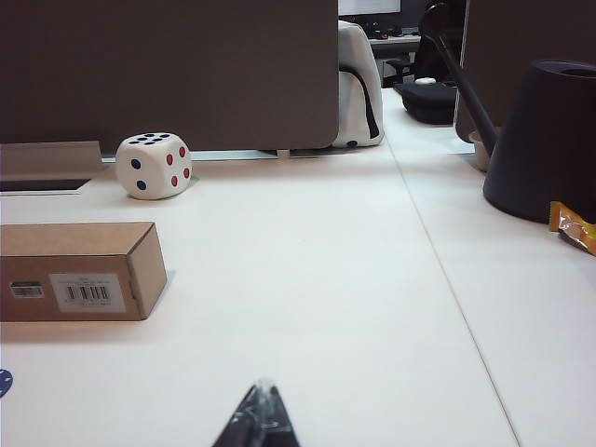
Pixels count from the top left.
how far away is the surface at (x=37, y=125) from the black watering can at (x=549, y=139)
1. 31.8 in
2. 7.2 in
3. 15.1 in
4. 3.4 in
1
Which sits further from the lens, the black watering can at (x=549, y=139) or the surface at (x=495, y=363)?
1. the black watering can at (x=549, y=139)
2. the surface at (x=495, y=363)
1
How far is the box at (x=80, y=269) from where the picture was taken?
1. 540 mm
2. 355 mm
2
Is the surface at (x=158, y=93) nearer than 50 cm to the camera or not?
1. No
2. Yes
1
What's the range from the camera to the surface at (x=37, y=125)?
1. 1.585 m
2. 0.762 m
2
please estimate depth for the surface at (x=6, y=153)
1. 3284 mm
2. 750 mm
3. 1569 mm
2
